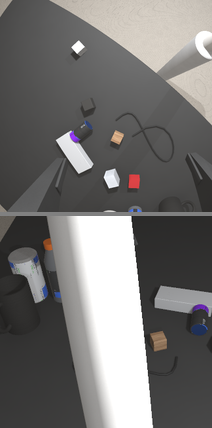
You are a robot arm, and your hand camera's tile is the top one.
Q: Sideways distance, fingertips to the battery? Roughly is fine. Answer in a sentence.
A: The left/right displacement of the battery relative to the tool tip is 4in to the left.
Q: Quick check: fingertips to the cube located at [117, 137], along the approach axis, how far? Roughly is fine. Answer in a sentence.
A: The forward offset of the cube located at [117, 137] from the gripper's fingertips along the gripper's axis is 9in.
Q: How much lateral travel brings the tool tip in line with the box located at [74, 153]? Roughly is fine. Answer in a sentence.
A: Seen from the wrist camera, the box located at [74, 153] is offset from the fingertips by 5in to the left.
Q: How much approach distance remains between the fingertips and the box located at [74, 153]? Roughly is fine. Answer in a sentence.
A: To be level with the box located at [74, 153], the gripper must still advance 8in.
